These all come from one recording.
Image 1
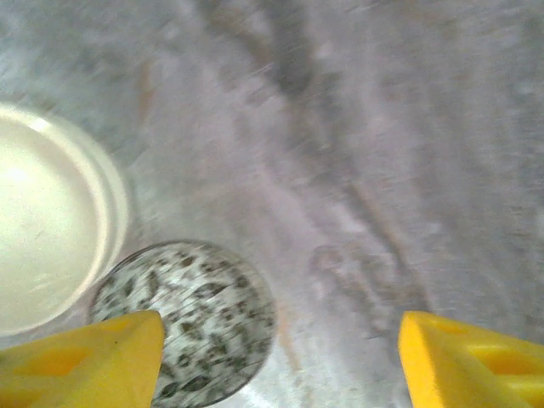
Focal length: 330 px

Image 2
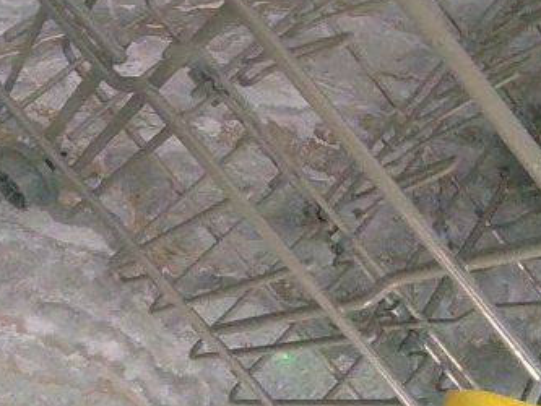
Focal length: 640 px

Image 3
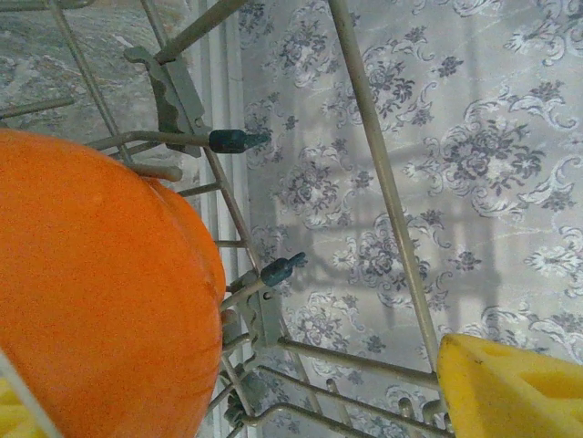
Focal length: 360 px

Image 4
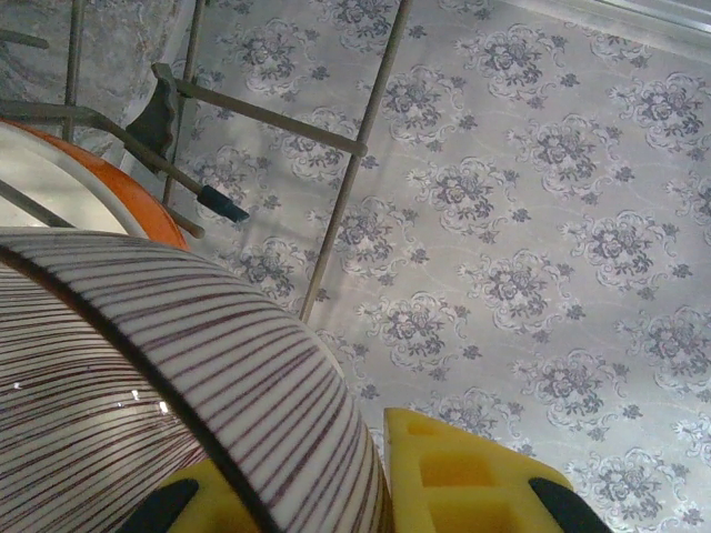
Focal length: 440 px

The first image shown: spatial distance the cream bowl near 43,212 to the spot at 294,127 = 0.19 m
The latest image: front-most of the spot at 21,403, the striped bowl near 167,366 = The striped bowl near 167,366
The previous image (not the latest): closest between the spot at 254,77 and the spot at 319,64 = The spot at 319,64
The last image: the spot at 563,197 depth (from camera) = 0.34 m
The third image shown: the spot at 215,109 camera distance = 0.28 m
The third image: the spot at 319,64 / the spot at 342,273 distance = 0.16 m
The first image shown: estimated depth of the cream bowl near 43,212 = 0.22 m
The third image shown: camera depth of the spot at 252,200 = 0.33 m
